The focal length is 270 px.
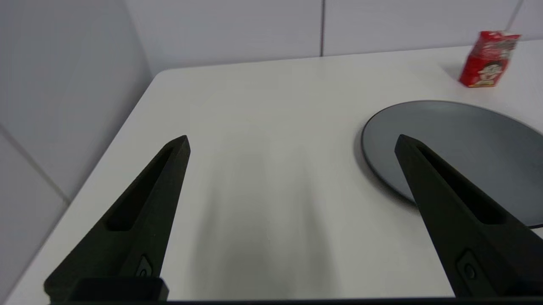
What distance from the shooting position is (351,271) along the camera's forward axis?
249mm

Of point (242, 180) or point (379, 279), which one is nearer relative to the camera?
point (379, 279)

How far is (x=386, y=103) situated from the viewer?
1.490ft

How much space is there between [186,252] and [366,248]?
179mm

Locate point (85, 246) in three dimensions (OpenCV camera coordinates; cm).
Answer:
(-4.8, 2.3, 6.9)

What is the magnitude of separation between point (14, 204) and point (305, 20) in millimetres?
550

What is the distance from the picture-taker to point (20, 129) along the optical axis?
11.23 inches

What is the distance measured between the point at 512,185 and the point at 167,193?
1.205 feet

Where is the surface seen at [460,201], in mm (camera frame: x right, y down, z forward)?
(56, 14, 82)

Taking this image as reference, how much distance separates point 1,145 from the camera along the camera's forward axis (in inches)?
10.38

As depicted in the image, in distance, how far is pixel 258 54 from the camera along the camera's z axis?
61.2cm

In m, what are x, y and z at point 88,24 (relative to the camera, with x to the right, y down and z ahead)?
(-0.284, -0.200, 0.410)

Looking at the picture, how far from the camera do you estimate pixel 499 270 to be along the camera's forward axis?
0.218 ft

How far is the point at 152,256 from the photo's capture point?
81mm

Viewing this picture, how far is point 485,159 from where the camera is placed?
0.335 m

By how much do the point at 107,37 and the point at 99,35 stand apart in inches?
0.92

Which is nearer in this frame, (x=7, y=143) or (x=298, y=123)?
(x=7, y=143)

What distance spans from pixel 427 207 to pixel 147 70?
0.656m

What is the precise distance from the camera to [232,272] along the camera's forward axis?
25.7 cm

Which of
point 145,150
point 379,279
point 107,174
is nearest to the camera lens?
point 379,279

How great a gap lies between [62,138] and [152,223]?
0.353 meters

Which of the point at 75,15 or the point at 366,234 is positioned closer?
the point at 366,234

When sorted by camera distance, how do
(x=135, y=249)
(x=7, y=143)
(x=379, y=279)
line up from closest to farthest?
(x=135, y=249), (x=379, y=279), (x=7, y=143)
